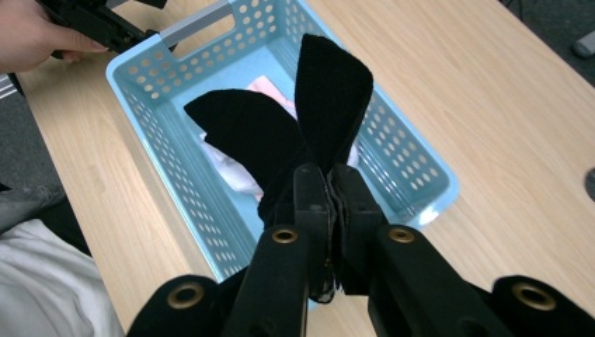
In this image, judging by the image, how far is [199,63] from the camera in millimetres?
358

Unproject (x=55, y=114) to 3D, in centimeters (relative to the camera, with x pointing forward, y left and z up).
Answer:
(37.6, 30.0, 6.8)

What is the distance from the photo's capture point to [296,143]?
1.069 ft

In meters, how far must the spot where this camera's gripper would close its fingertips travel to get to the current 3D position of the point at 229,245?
0.23

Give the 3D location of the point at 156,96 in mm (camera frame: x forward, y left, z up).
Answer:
(358, 165, 86)

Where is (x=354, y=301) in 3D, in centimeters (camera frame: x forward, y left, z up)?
(30.6, -5.9, -13.3)

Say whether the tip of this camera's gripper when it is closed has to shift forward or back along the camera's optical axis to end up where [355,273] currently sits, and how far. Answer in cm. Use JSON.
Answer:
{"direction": "back", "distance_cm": 3.2}

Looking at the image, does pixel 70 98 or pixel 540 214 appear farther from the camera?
pixel 70 98

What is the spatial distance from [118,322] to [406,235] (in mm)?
383

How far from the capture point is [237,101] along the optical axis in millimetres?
344

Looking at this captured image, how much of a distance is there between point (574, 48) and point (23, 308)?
1.60 m

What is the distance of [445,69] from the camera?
379 mm

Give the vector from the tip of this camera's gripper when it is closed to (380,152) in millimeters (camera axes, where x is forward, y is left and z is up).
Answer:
(227, -85, 27)

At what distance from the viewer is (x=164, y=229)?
332mm

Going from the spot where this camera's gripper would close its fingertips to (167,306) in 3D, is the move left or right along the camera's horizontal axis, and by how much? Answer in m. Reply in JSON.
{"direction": "left", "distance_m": 0.032}

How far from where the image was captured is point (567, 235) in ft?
1.05

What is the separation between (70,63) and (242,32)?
23.6 centimetres

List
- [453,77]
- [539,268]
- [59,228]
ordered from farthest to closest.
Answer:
1. [59,228]
2. [453,77]
3. [539,268]

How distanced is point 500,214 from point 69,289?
48.9cm

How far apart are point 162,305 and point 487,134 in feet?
1.29

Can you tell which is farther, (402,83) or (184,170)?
(402,83)

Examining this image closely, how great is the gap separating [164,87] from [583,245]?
48.8 centimetres

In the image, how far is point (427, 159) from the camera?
272mm

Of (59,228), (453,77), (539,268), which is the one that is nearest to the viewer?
(539,268)

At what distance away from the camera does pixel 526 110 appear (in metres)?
0.36

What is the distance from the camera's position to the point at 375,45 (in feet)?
1.28

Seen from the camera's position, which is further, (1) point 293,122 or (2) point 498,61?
(2) point 498,61
